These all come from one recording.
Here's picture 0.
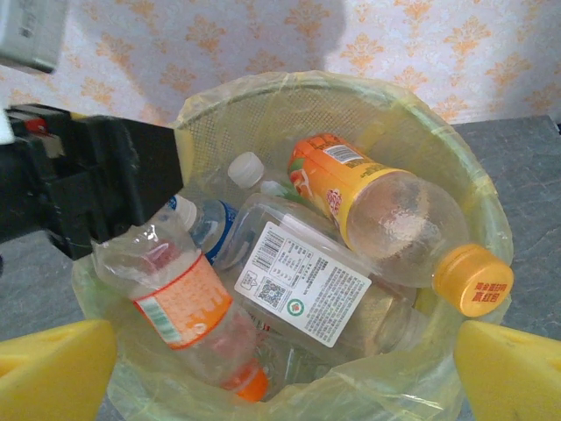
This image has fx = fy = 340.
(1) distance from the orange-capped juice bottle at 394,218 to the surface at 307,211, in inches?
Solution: roughly 3.5 inches
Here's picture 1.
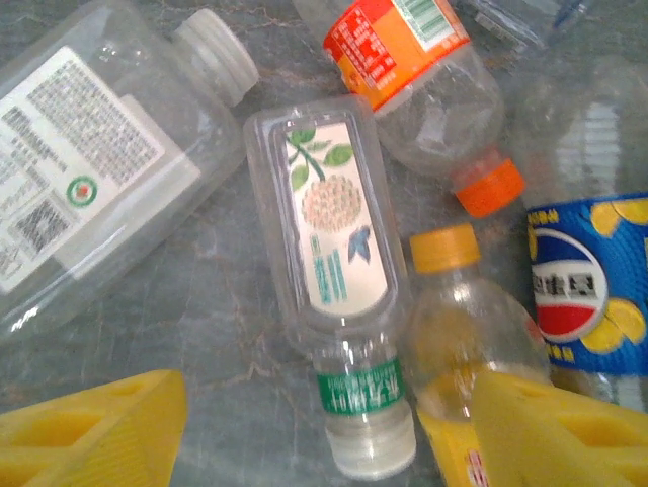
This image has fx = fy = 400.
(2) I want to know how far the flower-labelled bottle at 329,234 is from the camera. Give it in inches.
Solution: roughly 6.2 inches
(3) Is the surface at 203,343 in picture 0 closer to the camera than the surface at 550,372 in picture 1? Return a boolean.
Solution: false
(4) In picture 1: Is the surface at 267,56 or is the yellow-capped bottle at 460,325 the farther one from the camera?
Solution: the surface at 267,56
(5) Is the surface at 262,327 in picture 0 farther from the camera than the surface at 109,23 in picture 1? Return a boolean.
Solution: true
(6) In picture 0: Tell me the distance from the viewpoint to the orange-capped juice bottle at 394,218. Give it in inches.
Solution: roughly 7.6 inches
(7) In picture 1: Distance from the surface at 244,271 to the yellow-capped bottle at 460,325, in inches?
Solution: roughly 4.4 inches
